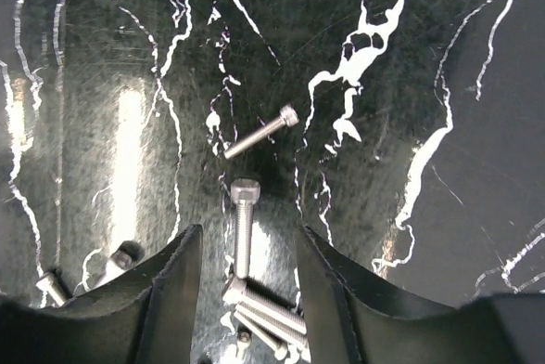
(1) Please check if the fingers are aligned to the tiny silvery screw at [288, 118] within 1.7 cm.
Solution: Nope
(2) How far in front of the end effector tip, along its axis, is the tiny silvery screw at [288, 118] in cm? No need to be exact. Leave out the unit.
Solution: 4
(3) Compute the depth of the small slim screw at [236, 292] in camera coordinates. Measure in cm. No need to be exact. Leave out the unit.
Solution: 17
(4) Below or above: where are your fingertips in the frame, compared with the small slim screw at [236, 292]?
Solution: Above
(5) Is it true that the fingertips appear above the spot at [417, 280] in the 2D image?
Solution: Yep
